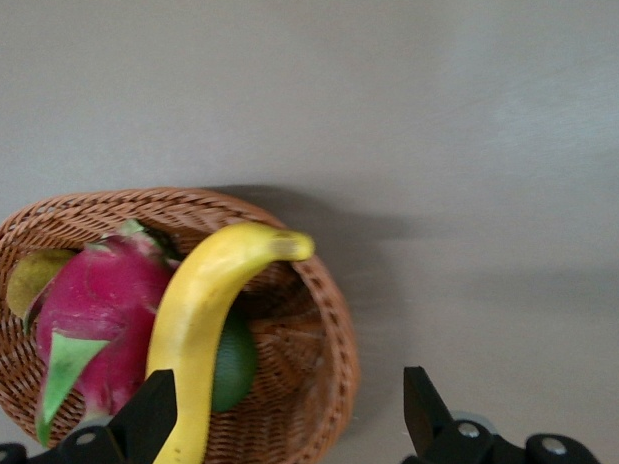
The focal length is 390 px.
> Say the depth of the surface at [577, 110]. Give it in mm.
263
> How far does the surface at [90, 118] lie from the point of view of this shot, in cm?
35.5
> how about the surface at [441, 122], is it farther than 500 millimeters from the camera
No
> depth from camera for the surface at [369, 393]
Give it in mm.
333
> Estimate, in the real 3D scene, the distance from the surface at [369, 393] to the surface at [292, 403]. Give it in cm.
6.7
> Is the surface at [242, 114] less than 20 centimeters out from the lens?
No
